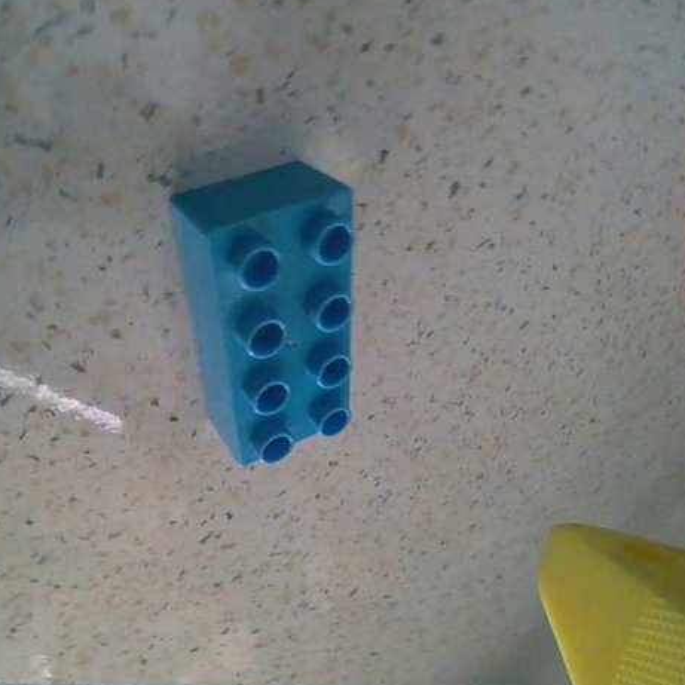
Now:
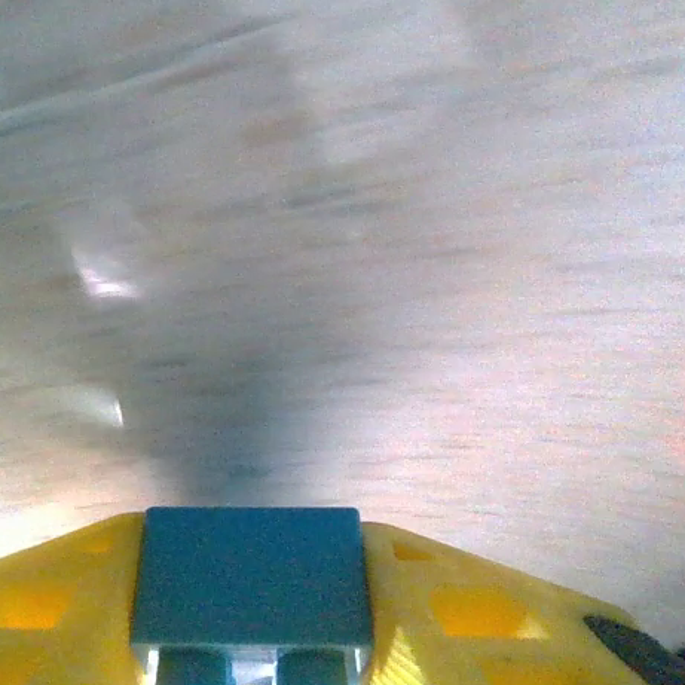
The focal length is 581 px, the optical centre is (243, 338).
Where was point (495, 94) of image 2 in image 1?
out of view
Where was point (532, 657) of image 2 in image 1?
moved
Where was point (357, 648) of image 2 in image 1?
moved
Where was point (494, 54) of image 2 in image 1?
out of view
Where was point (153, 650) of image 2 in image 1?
moved
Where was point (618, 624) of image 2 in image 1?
on the gripper
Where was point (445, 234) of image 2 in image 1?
out of view
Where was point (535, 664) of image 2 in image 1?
moved
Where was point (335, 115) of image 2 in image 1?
out of view
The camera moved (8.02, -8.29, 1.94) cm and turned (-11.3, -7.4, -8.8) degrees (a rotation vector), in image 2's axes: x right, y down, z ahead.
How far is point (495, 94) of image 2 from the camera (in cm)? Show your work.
Match in image 1: out of view, so can't triangulate
Estimated depth ≈ 6.7 cm
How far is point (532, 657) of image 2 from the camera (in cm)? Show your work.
Match in image 1: it moved, so can't triangulate
Estimated depth ≈ 5.7 cm
